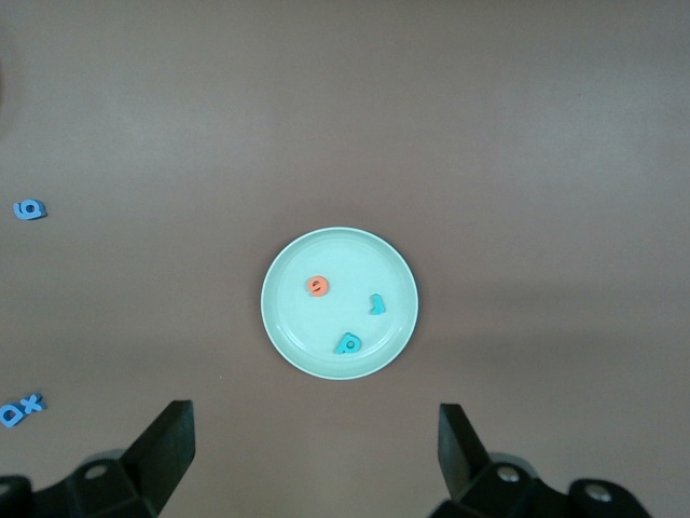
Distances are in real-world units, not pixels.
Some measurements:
> What's the as-the-crow-flies distance from the spot at pixel x=162, y=136 to the spot at pixel x=69, y=165?
126 millimeters
> What's the depth to the spot at pixel x=69, y=165?
525 millimeters
> Checking: how far is the spot at pixel x=66, y=364 from my camera right now?
568 millimeters
> is the camera less than 1200 millimeters away from the spot at pixel x=162, y=136
Reply YES or NO.
YES
> how far between the spot at pixel x=114, y=420 and the spot at pixel x=169, y=334
154 millimeters
